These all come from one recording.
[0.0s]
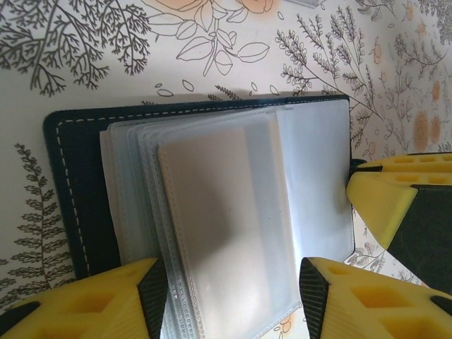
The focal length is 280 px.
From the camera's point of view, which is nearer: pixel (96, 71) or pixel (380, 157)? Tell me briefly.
Closer: pixel (96, 71)
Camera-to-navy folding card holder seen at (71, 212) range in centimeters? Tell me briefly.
That's 8.3cm.
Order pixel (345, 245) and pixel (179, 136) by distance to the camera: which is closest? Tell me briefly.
Pixel (179, 136) is nearer.
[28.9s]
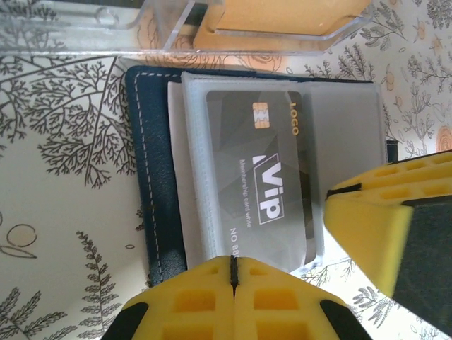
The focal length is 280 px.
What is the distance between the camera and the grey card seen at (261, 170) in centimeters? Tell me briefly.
About 12.1cm.
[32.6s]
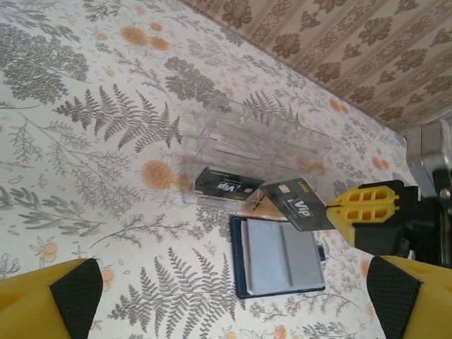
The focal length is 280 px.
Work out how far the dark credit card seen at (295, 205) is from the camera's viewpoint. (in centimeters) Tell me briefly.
Close to 29.5cm.
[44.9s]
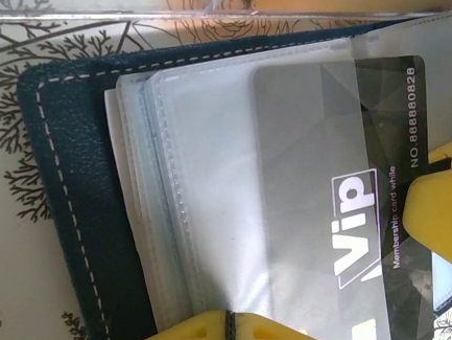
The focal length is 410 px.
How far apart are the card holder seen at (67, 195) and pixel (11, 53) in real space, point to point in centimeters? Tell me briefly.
Around 2.9cm.
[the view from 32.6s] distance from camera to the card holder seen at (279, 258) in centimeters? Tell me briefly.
Close to 38.0cm.
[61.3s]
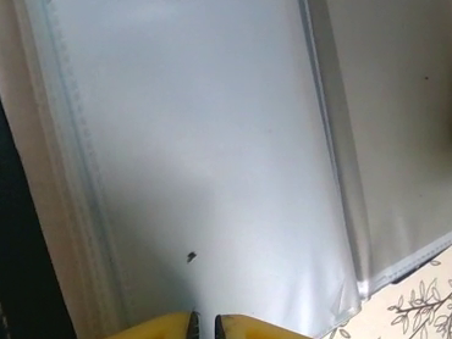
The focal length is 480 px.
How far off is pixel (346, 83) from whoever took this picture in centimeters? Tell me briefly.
Roughly 12.1cm.
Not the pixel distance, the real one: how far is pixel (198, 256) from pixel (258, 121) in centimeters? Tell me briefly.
~3.2cm
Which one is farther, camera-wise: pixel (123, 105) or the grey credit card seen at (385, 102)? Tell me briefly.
The grey credit card seen at (385, 102), by depth.
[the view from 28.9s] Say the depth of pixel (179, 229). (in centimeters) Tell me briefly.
Roughly 11.0cm from the viewpoint.
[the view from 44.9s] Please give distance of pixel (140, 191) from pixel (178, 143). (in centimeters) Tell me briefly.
I'd say 1.2cm.
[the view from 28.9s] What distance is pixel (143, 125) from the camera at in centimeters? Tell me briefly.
Close to 10.2cm.
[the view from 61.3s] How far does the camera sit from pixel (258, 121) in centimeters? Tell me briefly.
It's roughly 10.5cm from the lens.
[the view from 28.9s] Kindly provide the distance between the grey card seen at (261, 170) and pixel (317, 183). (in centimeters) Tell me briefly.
roughly 3.7cm
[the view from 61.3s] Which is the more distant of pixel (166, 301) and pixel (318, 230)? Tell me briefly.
Pixel (318, 230) is farther.
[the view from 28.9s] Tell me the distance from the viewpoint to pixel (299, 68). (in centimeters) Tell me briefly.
I'd estimate 14.9cm.
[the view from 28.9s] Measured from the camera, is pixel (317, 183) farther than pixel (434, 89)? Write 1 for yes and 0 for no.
0
